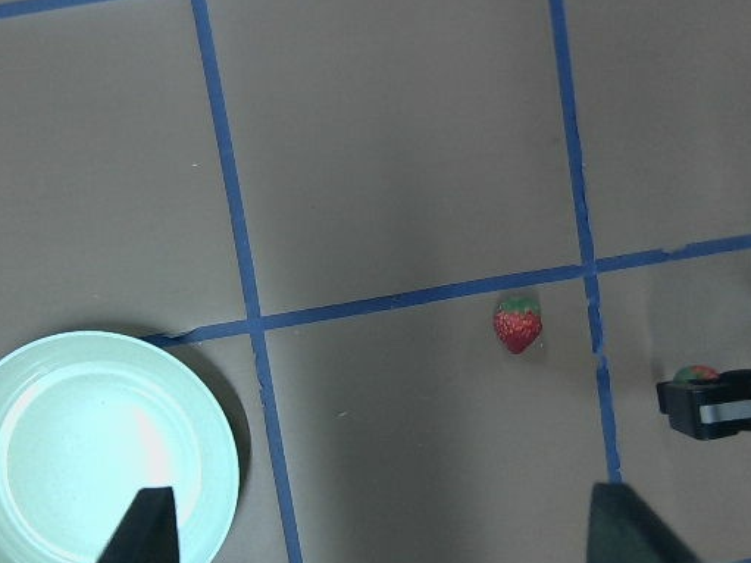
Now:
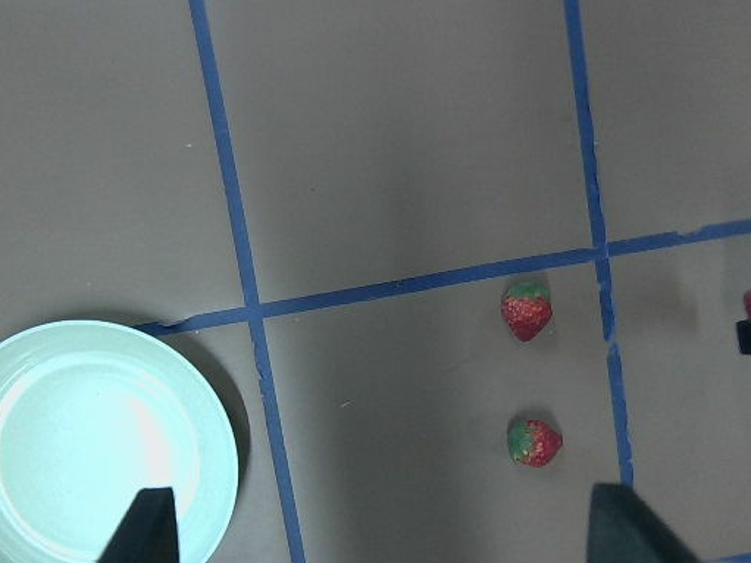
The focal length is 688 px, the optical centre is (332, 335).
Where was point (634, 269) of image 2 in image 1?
[621, 285]
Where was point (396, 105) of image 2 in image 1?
[392, 127]
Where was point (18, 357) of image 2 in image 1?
[28, 367]
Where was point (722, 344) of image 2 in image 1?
[707, 358]
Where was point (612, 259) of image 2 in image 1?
[600, 275]
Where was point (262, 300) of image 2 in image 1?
[263, 313]
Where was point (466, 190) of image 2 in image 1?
[460, 208]
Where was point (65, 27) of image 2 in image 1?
[77, 52]
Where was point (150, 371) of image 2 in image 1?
[155, 380]
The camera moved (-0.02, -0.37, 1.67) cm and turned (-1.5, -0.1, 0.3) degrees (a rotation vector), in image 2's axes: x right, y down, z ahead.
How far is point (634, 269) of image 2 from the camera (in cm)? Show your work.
In image 1: (621, 285)
Lens distortion: small
Corrected for the turn = (621, 285) rotated by (1.5, 0.1, -0.3) degrees = (623, 265)
Parallax in x = 623 − 634 = -11 px
Pixels from centre = 623 − 332 = 291 px
Depth = (focal length × move right − pixels from centre × move ahead) ÷ parallax = (688 × (-0.02) − 291 × 1.67) ÷ (-11) = (-13.76 − 485.97) ÷ (-11) = -499.73 ÷ (-11) = 45.4 cm
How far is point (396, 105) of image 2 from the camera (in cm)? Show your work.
In image 1: (392, 127)
Lens distortion: small
Corrected for the turn = (392, 127) rotated by (1.5, 0.1, -0.3) degrees = (393, 107)
Parallax in x = 393 − 396 = -3 px, too small to triangulate
Estimated depth ≈ 43.7 cm
